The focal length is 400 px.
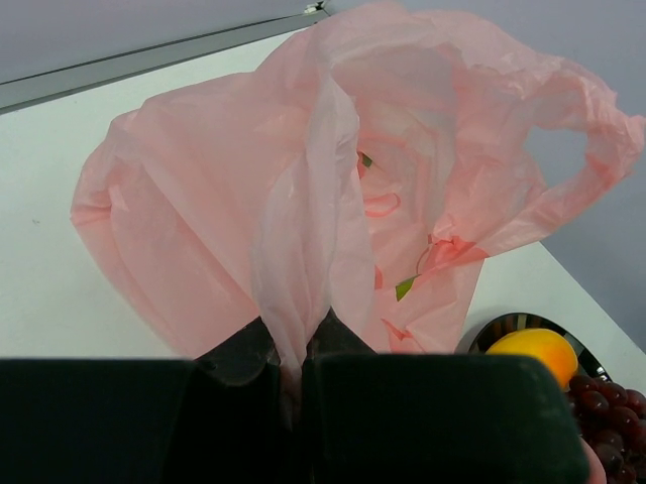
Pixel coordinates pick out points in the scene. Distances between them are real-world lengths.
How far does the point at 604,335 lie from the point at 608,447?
0.733ft

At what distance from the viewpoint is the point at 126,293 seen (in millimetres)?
271

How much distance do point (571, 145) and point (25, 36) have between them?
1.824 ft

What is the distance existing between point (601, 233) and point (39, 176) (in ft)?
2.00

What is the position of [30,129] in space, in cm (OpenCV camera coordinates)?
(-22.9, -9.5, 31.0)

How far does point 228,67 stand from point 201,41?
0.04 meters

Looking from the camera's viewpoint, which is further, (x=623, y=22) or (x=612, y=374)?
(x=612, y=374)

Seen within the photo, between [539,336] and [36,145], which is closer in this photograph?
[36,145]

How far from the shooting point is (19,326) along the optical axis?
247 millimetres

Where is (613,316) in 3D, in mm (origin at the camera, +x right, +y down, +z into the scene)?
(416, 95, 551)

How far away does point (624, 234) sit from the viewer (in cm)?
48.6

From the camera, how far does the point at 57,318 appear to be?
0.842ft

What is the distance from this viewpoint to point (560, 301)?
1.556 feet

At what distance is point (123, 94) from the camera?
1.183 ft

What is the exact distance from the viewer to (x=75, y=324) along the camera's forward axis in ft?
0.85

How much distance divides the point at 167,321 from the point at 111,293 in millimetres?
47

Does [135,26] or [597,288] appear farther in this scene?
[597,288]

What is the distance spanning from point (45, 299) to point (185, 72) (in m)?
0.26

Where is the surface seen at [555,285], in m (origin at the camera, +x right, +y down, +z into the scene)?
(0.292, 0.046, 0.484)

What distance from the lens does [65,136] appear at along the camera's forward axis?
319mm

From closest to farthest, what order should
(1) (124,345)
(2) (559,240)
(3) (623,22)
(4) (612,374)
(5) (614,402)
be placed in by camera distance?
(1) (124,345), (5) (614,402), (3) (623,22), (4) (612,374), (2) (559,240)

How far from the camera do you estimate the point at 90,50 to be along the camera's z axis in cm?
35.2

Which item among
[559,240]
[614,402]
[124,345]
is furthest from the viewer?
[559,240]
